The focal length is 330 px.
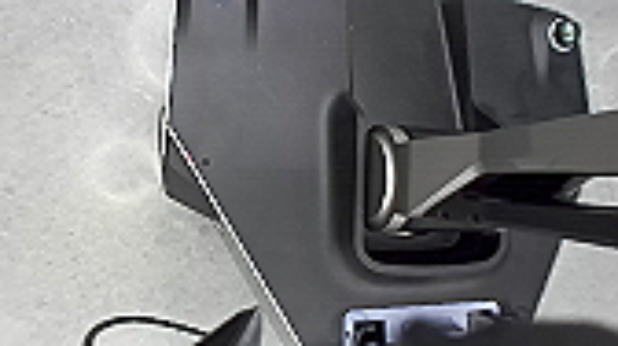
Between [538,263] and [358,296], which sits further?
[538,263]

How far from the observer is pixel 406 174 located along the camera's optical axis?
1.116 feet

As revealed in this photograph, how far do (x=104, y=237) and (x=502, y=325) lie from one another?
692 millimetres

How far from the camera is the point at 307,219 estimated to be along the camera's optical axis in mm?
405

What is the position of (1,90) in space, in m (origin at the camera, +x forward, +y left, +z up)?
(0.635, 0.585, 0.158)

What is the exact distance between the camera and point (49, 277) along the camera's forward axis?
64.5cm

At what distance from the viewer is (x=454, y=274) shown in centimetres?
44.3

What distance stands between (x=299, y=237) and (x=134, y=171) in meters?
0.454

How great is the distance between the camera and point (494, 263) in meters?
0.427

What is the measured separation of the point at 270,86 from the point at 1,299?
66.9cm

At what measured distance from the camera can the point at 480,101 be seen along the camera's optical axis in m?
0.493

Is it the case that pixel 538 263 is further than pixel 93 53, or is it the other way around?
pixel 93 53

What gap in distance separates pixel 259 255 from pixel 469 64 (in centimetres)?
41.3

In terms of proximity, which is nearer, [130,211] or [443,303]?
[443,303]

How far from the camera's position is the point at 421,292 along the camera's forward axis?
16.89 inches

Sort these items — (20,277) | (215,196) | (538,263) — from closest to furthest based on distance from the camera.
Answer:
(215,196) < (538,263) < (20,277)

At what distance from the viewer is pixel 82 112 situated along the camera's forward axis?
66.3 centimetres

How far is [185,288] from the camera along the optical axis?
69.7 cm

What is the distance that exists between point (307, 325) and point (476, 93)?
40.2cm

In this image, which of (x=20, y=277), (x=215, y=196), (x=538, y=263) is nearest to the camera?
(x=215, y=196)

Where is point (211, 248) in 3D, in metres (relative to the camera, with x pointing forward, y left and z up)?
(0.709, 0.207, -0.160)

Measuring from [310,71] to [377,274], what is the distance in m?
0.272

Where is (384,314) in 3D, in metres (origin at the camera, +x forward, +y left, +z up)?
(0.409, -0.093, -0.174)
